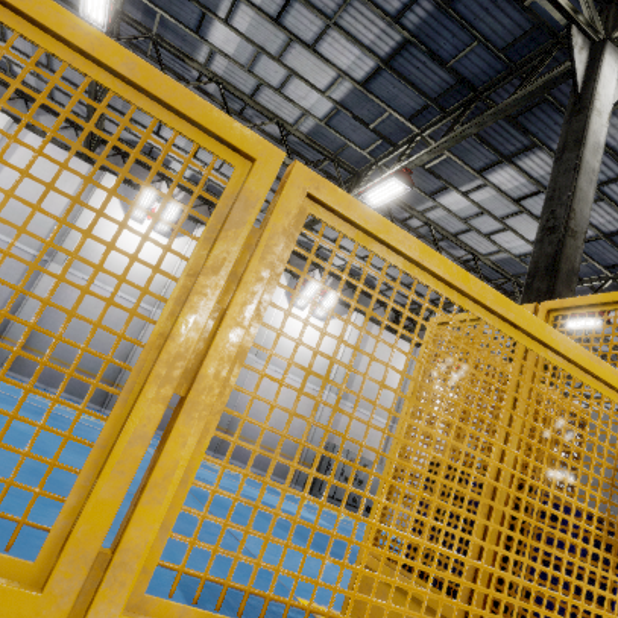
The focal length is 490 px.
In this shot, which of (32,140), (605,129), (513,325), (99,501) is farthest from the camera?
(32,140)

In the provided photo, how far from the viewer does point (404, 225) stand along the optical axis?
634 inches

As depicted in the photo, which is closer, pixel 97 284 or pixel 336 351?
pixel 336 351

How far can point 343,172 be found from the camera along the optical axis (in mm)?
14659

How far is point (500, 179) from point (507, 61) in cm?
376

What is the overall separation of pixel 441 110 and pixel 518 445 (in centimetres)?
996

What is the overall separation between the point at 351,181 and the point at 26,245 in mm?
11644

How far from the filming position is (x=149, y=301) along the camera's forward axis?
60.9ft

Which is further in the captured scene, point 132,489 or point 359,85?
point 359,85

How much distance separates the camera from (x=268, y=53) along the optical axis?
11.2m

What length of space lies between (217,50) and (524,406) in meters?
11.8

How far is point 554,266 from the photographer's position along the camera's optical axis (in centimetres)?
593

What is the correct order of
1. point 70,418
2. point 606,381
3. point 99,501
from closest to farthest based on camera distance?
1. point 99,501
2. point 606,381
3. point 70,418

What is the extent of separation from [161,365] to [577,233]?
255 inches

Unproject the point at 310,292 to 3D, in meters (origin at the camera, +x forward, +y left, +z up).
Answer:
(20.90, -0.05, 0.80)

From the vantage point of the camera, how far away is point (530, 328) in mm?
1431

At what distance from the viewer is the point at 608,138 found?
10.1m

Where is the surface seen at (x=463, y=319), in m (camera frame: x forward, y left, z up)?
(3.49, -1.10, -0.06)

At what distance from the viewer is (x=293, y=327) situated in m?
21.2

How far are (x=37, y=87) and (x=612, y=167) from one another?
708 inches

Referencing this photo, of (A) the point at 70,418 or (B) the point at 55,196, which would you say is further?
(B) the point at 55,196

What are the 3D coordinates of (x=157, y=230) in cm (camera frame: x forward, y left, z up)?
(1880, 597, 316)

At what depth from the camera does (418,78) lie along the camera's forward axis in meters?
10.4
